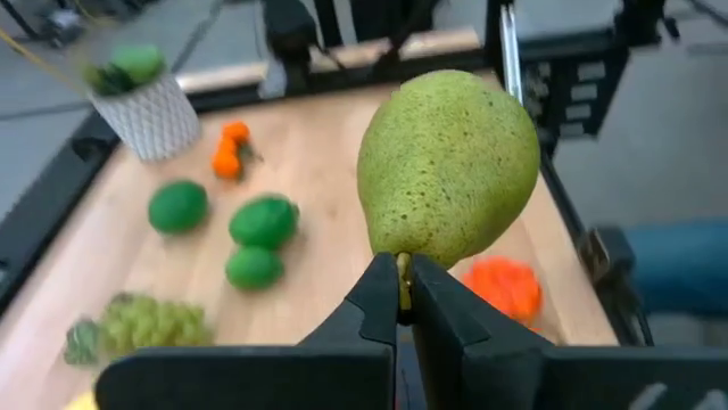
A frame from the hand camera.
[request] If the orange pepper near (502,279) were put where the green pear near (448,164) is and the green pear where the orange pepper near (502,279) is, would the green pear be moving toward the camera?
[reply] no
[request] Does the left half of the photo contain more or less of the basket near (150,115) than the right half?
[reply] more
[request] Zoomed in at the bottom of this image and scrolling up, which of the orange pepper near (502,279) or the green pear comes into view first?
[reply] the orange pepper
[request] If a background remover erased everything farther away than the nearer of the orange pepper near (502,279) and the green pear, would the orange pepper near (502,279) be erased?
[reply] yes
